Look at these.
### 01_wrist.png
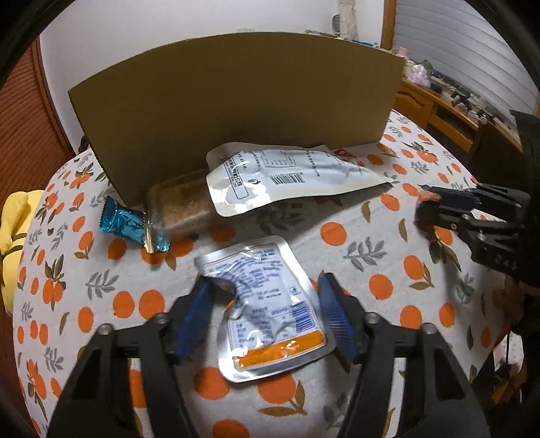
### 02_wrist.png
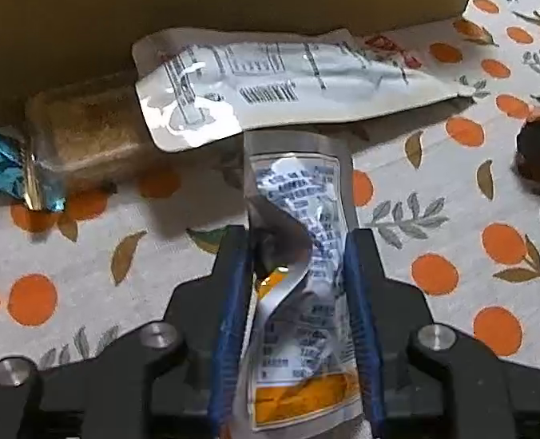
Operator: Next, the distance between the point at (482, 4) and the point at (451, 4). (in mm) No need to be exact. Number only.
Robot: 50
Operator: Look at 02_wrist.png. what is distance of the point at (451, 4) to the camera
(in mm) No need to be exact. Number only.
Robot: 278
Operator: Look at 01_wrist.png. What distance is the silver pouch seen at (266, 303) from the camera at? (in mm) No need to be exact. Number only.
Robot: 104
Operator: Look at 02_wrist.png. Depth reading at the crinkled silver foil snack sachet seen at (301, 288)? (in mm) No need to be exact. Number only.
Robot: 115
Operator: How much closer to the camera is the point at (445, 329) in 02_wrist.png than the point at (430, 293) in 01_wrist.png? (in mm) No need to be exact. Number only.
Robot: 31
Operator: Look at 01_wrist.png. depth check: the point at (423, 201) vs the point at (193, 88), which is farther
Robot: point at (423, 201)
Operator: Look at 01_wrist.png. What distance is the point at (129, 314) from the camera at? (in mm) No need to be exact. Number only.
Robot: 105
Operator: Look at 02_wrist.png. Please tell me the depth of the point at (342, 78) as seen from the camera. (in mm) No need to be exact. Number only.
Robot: 209
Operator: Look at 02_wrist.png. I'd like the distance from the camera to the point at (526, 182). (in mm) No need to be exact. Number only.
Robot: 211
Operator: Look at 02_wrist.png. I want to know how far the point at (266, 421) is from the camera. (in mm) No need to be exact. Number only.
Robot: 107
